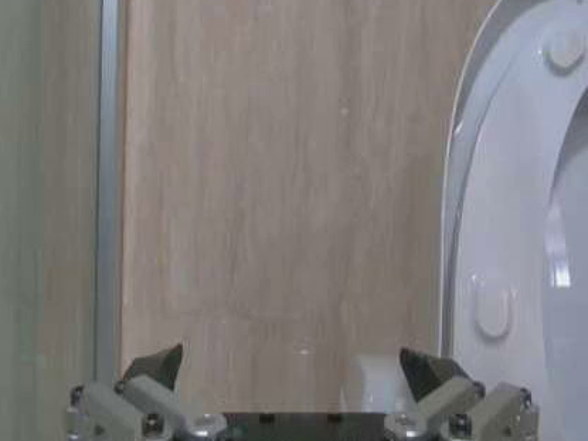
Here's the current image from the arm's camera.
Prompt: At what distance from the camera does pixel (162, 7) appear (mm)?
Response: The distance between the lens and pixel (162, 7) is 731 mm.

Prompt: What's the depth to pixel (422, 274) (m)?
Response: Measured from the camera, pixel (422, 274) is 0.761 m away.

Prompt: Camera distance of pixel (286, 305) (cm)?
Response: Looking through the camera, pixel (286, 305) is about 75.0 cm away.

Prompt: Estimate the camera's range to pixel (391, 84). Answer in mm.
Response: Pixel (391, 84) appears at a camera distance of 740 mm.

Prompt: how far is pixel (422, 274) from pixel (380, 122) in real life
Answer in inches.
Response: Measured point to point, pixel (380, 122) and pixel (422, 274) are 7.9 in apart.

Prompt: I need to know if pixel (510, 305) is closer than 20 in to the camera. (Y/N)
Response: Y.

